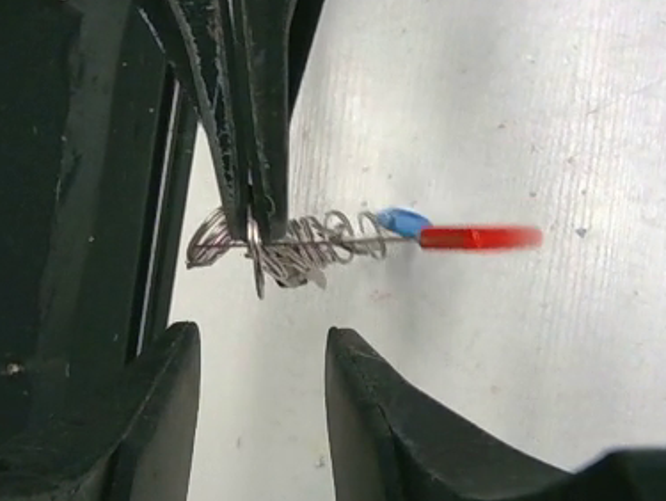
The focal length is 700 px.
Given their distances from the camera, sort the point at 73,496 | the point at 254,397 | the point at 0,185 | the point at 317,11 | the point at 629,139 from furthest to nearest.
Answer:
1. the point at 0,185
2. the point at 254,397
3. the point at 629,139
4. the point at 317,11
5. the point at 73,496

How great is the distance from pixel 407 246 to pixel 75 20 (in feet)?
0.832

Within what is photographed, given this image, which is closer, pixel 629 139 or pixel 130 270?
pixel 629 139

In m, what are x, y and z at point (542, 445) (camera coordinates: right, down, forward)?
(0.110, 0.103, 0.377)

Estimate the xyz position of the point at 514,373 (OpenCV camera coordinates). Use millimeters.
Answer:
(96, 66, 380)

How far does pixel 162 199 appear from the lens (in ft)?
1.391

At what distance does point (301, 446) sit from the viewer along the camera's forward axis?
40.4cm

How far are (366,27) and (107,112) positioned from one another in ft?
0.551

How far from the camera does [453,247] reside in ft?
1.268

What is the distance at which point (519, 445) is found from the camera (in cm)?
38.0

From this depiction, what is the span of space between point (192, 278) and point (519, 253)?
0.188m

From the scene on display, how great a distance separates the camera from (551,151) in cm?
37.7

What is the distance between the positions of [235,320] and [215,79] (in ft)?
0.964

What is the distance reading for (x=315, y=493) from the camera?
40.2 cm

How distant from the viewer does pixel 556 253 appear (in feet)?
1.235

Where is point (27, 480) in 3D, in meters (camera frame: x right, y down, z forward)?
(-0.030, 0.023, 0.066)

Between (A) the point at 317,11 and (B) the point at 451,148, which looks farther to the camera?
(B) the point at 451,148

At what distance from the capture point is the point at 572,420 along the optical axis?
1.228ft

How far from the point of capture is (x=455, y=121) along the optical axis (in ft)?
1.269

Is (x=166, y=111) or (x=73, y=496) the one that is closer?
(x=73, y=496)

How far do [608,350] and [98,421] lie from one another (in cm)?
33.0

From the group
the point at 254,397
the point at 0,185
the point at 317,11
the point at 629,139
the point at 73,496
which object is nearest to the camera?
the point at 73,496

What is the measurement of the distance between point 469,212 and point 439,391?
0.099 m
